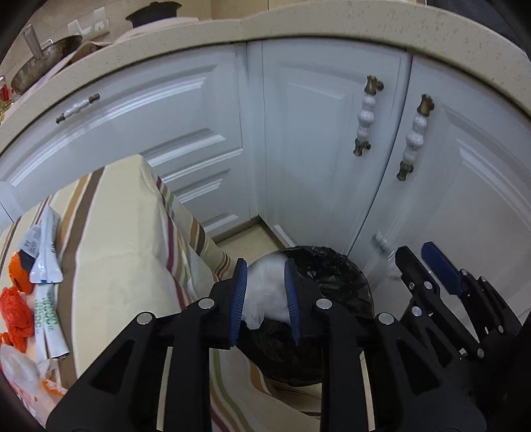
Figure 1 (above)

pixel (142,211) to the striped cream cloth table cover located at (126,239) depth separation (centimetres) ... 3.0
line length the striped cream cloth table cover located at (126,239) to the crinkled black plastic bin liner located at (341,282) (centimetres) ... 39.6
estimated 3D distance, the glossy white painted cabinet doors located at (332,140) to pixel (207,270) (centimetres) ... 29.7
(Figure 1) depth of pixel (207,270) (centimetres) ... 29.7
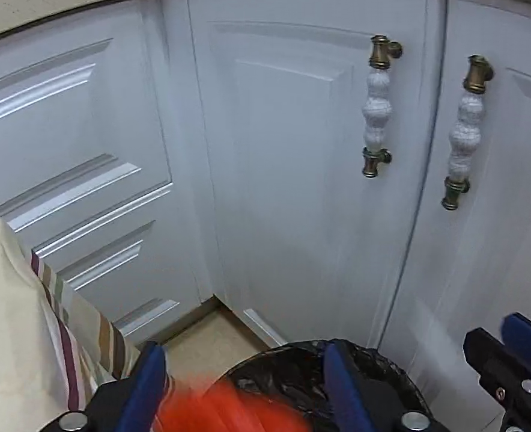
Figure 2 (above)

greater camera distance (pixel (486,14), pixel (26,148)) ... pixel (26,148)
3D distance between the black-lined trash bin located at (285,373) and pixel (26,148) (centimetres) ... 44.5
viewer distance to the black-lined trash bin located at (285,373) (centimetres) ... 42.0
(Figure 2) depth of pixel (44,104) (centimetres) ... 41.0
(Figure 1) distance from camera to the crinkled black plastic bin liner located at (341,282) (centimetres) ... 39.8
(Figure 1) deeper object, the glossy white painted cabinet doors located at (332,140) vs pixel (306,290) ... glossy white painted cabinet doors located at (332,140)
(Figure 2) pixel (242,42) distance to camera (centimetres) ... 38.8
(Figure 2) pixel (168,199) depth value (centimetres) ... 62.2
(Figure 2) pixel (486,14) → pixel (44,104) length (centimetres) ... 48.6
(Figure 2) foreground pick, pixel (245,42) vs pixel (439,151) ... pixel (439,151)
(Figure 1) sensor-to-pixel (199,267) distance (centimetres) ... 26.1
